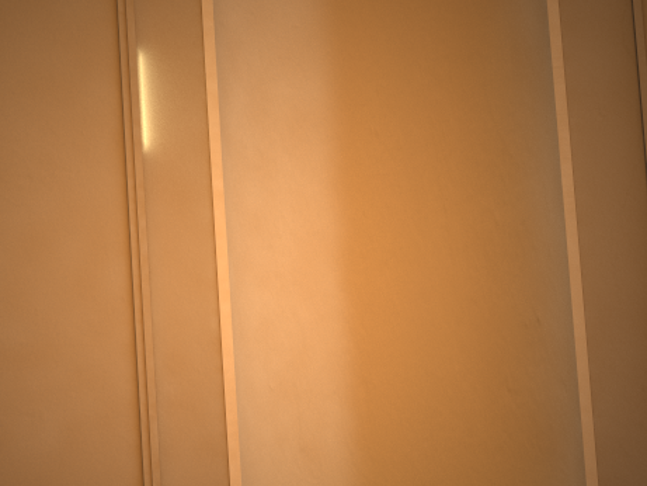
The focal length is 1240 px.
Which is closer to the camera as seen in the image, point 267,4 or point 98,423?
point 98,423

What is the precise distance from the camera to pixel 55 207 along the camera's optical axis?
320 centimetres

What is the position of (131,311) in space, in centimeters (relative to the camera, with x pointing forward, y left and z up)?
(323, 50, -18)

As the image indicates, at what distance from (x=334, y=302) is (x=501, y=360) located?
0.52 meters

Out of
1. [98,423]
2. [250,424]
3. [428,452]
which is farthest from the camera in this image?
[428,452]

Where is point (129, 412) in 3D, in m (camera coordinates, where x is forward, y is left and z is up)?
(3.19, 0.50, -0.44)

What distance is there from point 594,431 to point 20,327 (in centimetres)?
152

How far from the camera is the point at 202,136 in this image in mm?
3329

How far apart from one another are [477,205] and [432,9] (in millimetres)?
624

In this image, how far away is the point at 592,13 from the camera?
3411mm

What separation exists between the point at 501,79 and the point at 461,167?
29cm

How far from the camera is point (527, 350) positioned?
11.8ft

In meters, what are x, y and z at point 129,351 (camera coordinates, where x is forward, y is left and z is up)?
(3.21, 0.51, -0.28)

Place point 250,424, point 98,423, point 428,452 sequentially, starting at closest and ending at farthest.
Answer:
point 98,423, point 250,424, point 428,452

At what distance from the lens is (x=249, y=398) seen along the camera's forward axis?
3.46m

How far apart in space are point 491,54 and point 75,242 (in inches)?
53.7

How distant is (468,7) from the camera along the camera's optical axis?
379 centimetres

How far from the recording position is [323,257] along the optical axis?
377cm

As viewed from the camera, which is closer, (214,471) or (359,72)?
(214,471)

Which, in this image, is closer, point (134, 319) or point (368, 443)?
point (134, 319)

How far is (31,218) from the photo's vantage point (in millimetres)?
3181

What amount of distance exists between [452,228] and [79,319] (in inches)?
47.2

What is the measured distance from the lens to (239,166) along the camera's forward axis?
356 cm
